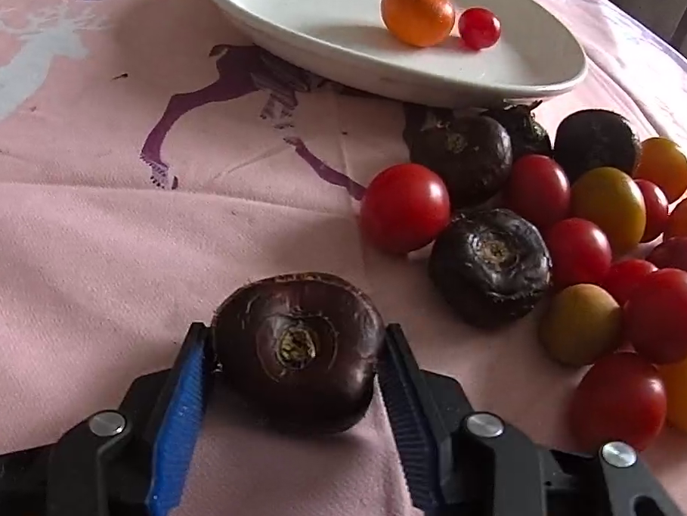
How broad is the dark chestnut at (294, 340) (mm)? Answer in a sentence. To fit around the dark chestnut at (294, 340), the fingers should spread 39 mm.
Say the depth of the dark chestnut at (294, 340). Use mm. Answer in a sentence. Looking through the camera, the dark chestnut at (294, 340) is about 109 mm away.
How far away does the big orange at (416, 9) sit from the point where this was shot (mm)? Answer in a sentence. Seen from the camera, the big orange at (416, 9) lies at a depth of 244 mm.
